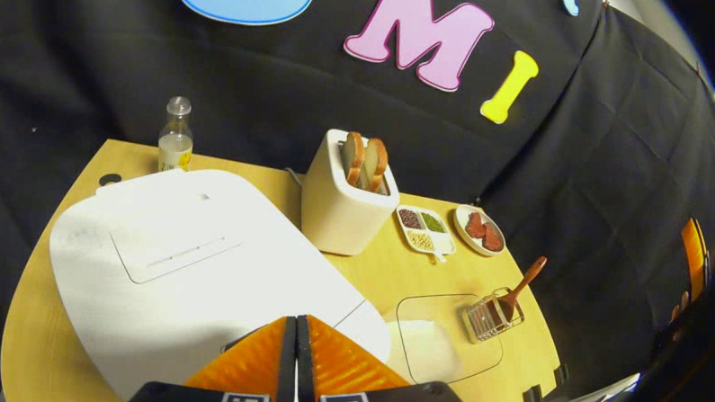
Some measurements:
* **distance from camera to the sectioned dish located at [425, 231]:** 0.711 m
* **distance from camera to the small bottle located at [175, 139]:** 0.388 m
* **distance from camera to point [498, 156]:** 0.895 m
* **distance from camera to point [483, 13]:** 0.507 m
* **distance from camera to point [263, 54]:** 0.477 m
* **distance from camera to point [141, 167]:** 0.490 m
